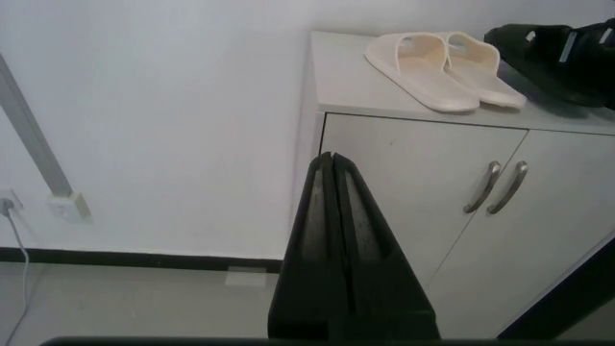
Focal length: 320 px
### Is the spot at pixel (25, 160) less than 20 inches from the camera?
No

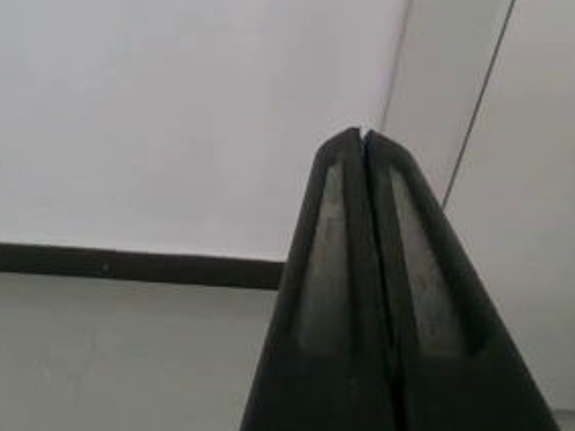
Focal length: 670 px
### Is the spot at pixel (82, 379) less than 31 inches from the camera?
No

